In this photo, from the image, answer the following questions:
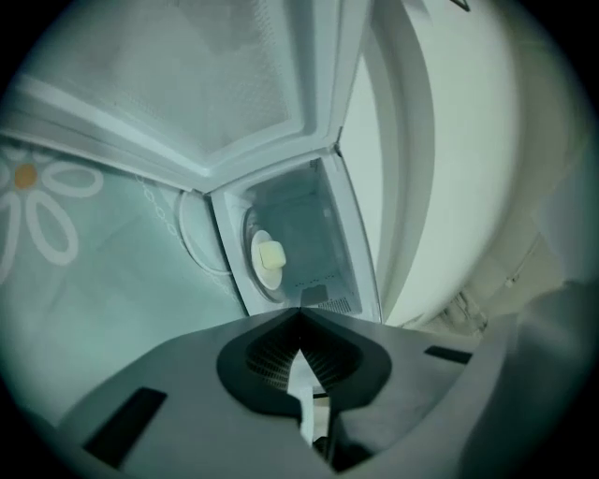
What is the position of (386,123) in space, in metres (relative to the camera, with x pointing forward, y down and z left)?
(0.447, -0.501, -0.370)

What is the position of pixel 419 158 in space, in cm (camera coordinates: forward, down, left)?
(47.4, -36.8, -54.3)

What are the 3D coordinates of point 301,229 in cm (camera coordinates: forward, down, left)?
(48.4, -3.4, -0.7)

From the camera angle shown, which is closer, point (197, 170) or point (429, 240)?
point (197, 170)

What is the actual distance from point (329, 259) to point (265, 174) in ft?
1.18

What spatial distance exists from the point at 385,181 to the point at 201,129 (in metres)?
0.75

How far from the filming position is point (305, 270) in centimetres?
49.6

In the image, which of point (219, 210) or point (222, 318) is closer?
point (222, 318)

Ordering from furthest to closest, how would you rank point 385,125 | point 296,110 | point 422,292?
point 422,292
point 385,125
point 296,110

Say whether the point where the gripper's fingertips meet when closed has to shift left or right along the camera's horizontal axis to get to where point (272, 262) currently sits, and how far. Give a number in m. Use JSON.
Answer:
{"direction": "left", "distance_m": 0.063}

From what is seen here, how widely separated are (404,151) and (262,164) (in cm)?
71.4

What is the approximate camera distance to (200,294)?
0.18 m

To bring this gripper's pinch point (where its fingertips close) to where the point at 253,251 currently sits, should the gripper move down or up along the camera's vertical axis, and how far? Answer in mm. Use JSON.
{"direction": "up", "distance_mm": 32}

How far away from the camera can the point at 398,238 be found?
85.1 cm

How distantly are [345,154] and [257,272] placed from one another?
58.0cm

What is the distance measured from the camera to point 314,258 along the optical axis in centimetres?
49.1

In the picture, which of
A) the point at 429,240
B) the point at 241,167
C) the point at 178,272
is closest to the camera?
the point at 178,272

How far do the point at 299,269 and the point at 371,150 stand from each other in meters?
0.59

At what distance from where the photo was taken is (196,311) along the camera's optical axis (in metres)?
0.16

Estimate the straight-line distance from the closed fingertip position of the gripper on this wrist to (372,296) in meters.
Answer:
0.17

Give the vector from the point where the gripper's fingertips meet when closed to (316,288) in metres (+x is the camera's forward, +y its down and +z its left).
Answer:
(0.300, 0.095, -0.043)

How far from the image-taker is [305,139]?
16.6cm

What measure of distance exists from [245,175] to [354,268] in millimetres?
238

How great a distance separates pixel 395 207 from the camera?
70.6 centimetres

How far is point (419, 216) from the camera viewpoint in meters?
0.61

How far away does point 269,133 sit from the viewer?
0.486 feet

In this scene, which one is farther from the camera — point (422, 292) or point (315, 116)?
point (422, 292)
